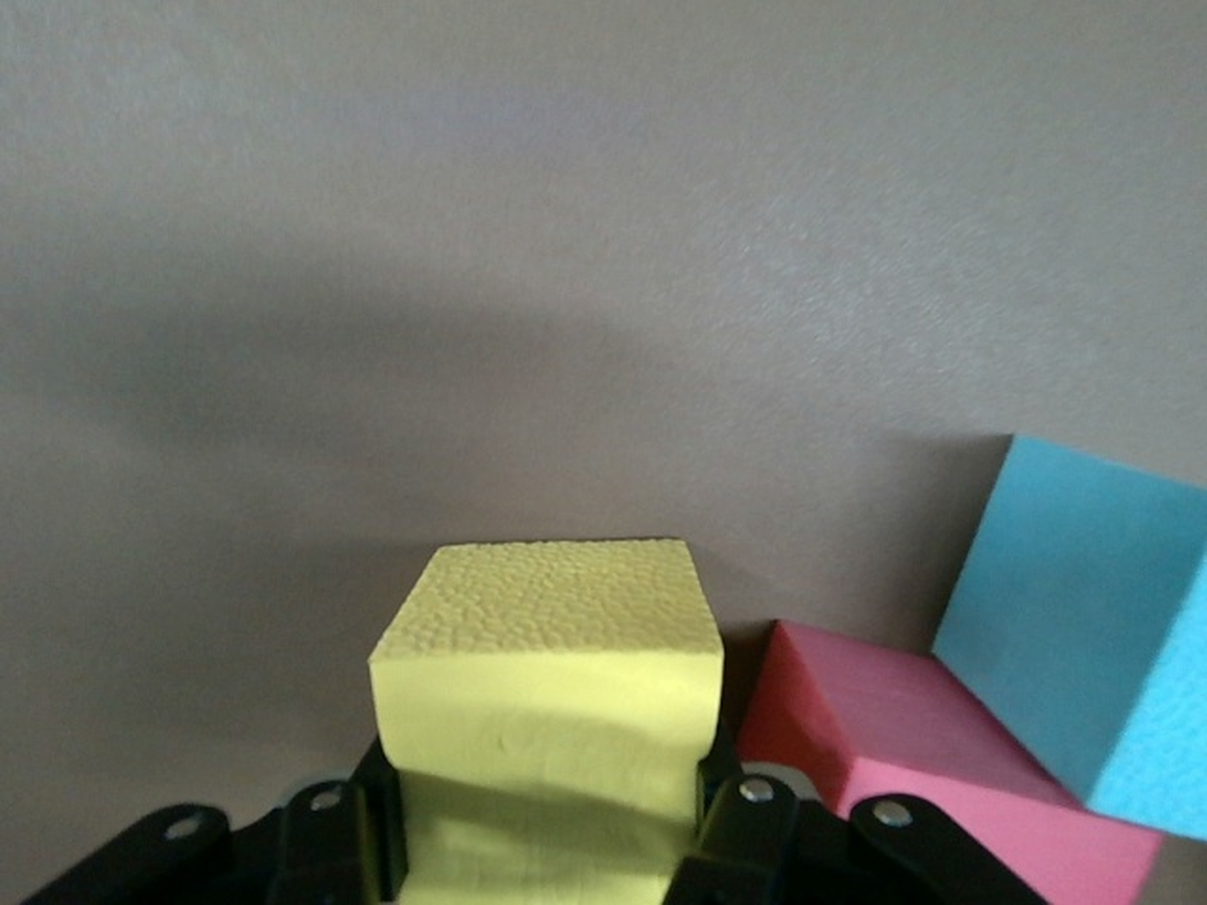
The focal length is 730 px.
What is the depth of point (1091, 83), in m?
0.159
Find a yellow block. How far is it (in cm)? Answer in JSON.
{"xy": [547, 674], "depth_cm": 12.1}
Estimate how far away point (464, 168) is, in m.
0.160
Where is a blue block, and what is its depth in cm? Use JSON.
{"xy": [1075, 623], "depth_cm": 13.9}
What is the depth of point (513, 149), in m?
0.159
